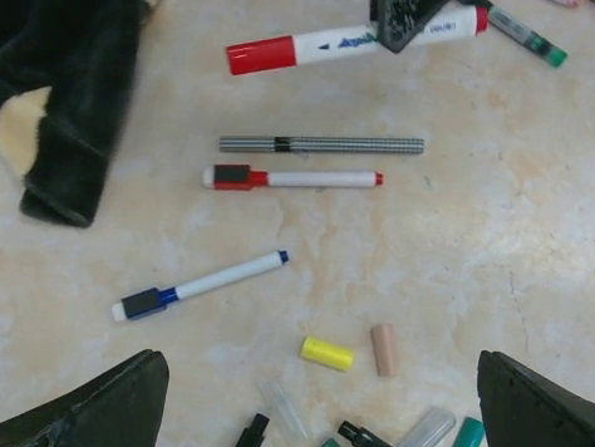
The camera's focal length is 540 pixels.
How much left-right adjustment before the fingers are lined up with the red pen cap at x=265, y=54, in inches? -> Left: 1.0 inches
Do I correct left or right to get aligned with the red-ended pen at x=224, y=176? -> Left
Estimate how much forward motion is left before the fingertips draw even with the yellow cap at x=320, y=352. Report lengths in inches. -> 4.0 inches
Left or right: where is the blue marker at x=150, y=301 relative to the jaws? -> Left
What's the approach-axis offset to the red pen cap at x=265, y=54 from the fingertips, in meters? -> 0.152 meters
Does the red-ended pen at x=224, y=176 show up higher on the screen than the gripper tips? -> Yes
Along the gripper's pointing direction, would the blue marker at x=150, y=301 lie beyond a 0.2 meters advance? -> No
